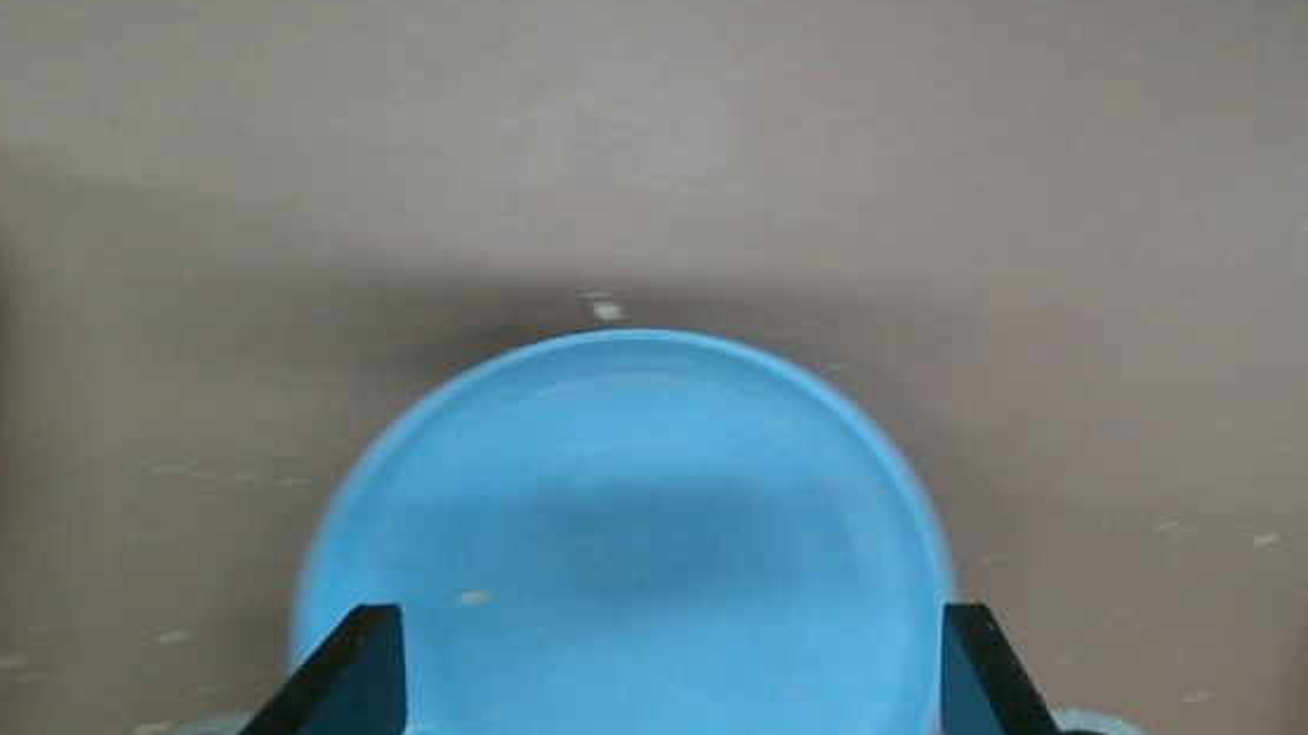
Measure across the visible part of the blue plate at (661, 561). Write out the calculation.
True size ≈ 19.7 cm
Edges: (302, 581), (948, 581)
Size in the image = 948 - 302 = 646 px
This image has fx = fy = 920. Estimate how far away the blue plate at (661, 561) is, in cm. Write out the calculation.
Depth = focal length * true size / size in the image = 920 * 19.7 / 646 = 28.1 cm
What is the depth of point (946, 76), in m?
0.306
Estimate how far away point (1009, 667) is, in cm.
12.7
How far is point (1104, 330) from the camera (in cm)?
32.1
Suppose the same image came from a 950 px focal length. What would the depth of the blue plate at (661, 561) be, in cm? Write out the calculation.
Depth = focal length * true size / size in the image = 950 * 19.7 / 646 = 29.0 cm
